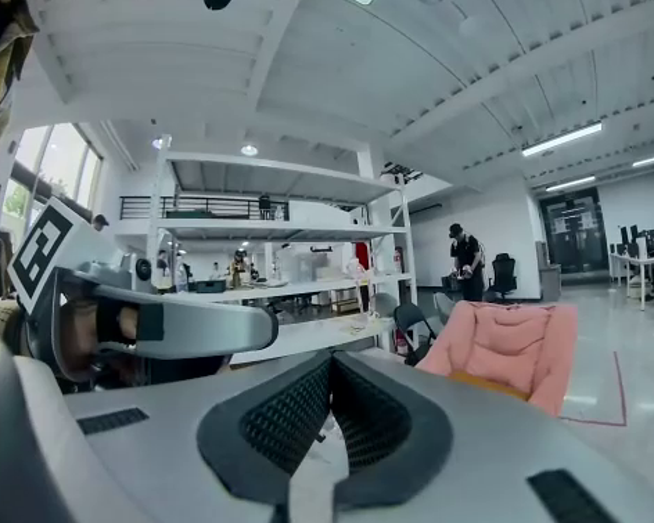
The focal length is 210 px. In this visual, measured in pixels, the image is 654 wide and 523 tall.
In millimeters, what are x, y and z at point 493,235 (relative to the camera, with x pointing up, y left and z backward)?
(536, -3803, -3948)

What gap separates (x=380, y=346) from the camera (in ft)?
7.51

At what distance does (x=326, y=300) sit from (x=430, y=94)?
3.96 metres

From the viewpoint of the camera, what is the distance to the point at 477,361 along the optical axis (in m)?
0.85

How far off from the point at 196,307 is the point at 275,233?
57.94 inches

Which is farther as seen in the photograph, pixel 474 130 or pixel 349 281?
pixel 474 130

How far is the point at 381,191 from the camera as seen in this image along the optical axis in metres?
1.92

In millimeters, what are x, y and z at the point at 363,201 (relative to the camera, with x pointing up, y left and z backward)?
(686, -419, -2288)

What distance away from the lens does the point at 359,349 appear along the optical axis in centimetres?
228.7

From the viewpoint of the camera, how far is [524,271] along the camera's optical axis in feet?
11.23

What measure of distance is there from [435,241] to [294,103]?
15.783ft

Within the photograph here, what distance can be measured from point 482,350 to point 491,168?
4202 mm

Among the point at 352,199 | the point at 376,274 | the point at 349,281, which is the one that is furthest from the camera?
the point at 352,199

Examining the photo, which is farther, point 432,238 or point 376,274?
point 432,238

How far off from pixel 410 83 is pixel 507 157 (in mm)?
2753

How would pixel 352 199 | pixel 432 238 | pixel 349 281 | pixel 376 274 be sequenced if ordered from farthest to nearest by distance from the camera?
pixel 432 238 → pixel 352 199 → pixel 376 274 → pixel 349 281

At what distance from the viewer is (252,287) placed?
1.30 metres

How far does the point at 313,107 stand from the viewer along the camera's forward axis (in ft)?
6.44

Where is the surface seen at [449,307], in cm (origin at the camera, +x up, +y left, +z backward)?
(-47.5, -121.3, -187.5)

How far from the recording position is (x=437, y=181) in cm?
406.9

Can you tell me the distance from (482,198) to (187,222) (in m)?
5.56

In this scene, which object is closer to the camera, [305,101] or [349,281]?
[349,281]

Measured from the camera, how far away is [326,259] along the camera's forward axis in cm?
155.7
